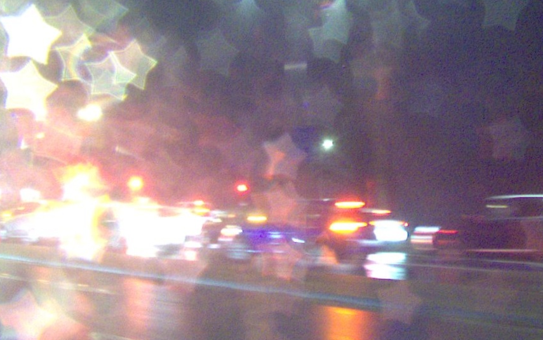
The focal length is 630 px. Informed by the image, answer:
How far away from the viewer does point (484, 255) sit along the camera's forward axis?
14.2 m

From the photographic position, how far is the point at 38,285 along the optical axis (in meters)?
12.0

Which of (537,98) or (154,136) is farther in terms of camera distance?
(154,136)

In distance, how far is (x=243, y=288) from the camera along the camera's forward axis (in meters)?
10.8

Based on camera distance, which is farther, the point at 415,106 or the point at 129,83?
the point at 129,83

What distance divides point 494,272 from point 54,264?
10.1 metres

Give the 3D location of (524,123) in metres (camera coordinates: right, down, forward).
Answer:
(15.09, -2.68, 36.74)

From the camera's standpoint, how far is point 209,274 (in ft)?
40.0

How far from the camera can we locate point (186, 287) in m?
10.9

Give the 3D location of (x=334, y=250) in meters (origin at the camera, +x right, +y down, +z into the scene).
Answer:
(1.37, 1.70, 13.55)

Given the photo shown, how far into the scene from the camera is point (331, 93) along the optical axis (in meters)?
31.0

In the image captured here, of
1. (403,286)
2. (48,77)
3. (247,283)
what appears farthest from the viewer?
(48,77)

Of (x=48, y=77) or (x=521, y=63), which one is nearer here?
(x=521, y=63)

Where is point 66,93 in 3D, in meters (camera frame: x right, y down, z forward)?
(-13.05, -4.76, 41.89)

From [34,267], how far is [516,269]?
36.5 feet

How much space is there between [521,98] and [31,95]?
1195 inches

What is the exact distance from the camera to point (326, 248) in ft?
44.5

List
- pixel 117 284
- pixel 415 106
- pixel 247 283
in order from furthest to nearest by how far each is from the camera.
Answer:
pixel 415 106
pixel 117 284
pixel 247 283

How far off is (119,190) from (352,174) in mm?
19424

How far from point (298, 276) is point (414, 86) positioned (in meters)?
17.0

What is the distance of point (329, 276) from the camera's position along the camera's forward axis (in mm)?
11106

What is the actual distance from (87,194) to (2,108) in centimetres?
2399

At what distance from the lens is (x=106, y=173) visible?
42.9 m
